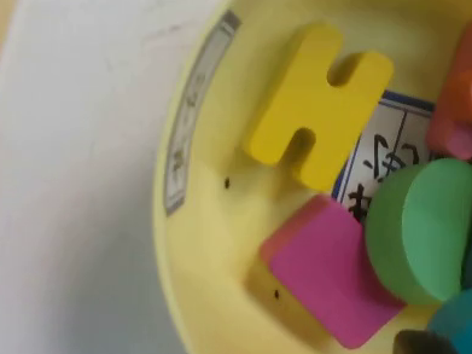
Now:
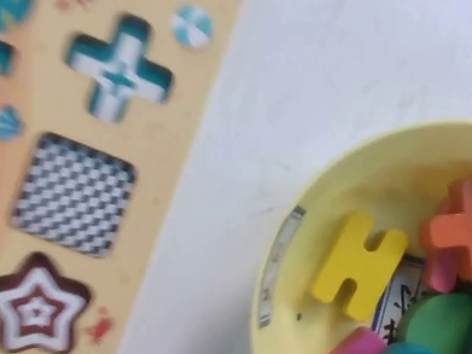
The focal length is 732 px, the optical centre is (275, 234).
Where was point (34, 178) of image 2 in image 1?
out of view
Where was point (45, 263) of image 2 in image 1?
out of view
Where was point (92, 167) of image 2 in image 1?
out of view
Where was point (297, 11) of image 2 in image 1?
out of view
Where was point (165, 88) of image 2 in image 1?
out of view
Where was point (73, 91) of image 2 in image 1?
out of view
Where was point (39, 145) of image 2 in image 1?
out of view
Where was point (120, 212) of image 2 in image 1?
out of view
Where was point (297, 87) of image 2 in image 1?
out of view
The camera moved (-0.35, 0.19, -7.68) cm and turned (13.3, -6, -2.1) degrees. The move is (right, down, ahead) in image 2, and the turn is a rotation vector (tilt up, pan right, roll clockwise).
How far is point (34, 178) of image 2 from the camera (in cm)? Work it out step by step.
In image 1: out of view, so can't triangulate
Estimated depth ≈ 24.4 cm
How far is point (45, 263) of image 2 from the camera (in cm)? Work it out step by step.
In image 1: out of view, so can't triangulate
Estimated depth ≈ 24.5 cm
